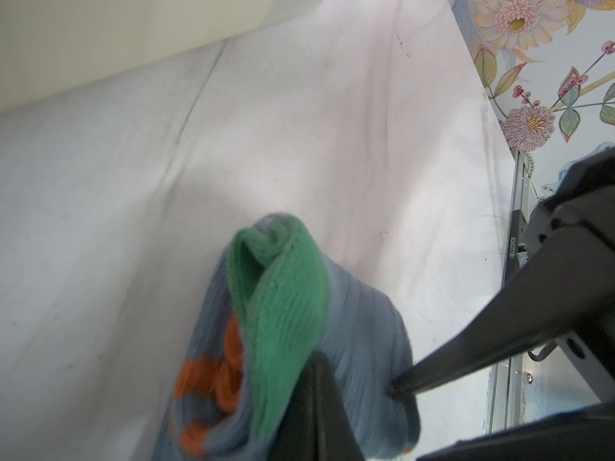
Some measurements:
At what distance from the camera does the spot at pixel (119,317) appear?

approximately 82 mm

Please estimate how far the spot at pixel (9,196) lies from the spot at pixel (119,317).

approximately 42 mm

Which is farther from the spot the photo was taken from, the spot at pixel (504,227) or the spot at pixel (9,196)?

the spot at pixel (504,227)

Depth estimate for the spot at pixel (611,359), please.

approximately 91 mm

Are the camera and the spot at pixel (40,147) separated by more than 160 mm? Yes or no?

no

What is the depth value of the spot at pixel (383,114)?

approximately 206 mm

